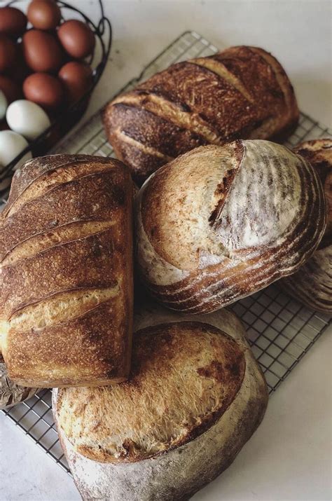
[request] Not the length, the width: how wide is the brown egg seen at (41, 51)?
[reply] 4.6 cm
[request] Tell me how wide the round sourdough boule seen at (225, 223) is.
[reply] 19.2 cm
[request] Could a parallel gripper set to 8.4 cm close around the white egg seen at (26, 118)? (Y/N)
[reply] Y
[request] How far away from the viewer does the round sourdough boule seen at (225, 223) sit?
[reply] 75.6 cm
[request] How far is the white egg seen at (26, 118) away from the round sourdough boule seen at (225, 223)?
[reply] 30.7 cm
